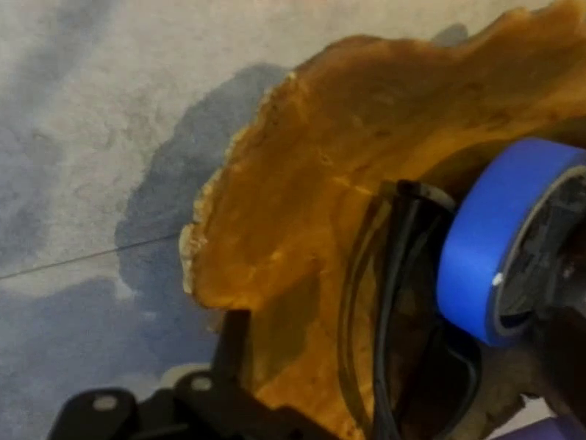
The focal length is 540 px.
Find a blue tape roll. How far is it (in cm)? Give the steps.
Pixel: (479, 250)
Opposite edges: (464, 329), (551, 141)
Size in pixels = √((551 - 464)² + (329 - 141)²) = 207 px
Physical size ≈ 8.7 cm
Distance from the camera = focal length × physical size / size in pixels = 540 × 8.7 / 207 = 22.7 cm
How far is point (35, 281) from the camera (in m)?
0.230
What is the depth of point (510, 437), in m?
0.387
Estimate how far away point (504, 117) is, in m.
0.236
